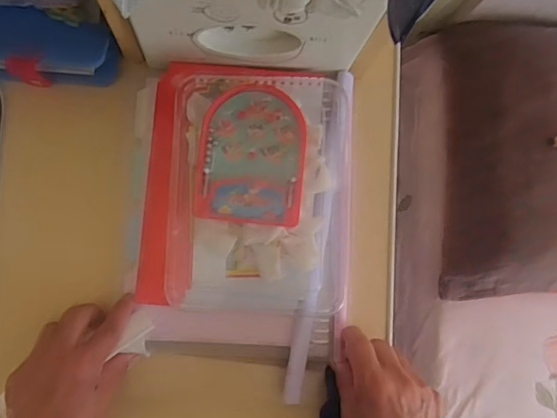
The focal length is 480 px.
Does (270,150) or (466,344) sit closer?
(270,150)

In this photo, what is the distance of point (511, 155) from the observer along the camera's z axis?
2.068 feet

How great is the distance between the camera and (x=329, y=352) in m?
0.44

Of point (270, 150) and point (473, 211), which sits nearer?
point (270, 150)

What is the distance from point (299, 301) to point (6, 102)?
1.107 feet

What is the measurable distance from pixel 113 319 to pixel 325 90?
27.9 centimetres

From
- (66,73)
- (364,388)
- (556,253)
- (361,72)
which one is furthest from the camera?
(556,253)

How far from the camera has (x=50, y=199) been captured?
1.504 feet

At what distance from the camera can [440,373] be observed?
700 mm

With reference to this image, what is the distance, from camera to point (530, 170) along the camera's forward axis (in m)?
0.63

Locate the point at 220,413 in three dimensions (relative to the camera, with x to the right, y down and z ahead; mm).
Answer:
(-59, 207, 478)

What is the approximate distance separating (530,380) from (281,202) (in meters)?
0.54

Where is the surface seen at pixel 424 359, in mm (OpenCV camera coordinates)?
(211, 218, 707)

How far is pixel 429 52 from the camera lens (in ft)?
2.48

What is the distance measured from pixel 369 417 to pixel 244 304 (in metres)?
0.14

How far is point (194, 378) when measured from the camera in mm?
482

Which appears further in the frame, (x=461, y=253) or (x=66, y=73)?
(x=461, y=253)

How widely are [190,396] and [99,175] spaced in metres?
0.24

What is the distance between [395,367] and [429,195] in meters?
0.40

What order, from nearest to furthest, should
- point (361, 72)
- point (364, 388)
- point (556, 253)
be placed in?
point (364, 388) < point (361, 72) < point (556, 253)

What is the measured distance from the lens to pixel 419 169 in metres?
0.76

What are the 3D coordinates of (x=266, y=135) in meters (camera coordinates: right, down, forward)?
(-0.011, -0.062, 0.405)

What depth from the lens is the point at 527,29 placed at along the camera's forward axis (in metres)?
0.66
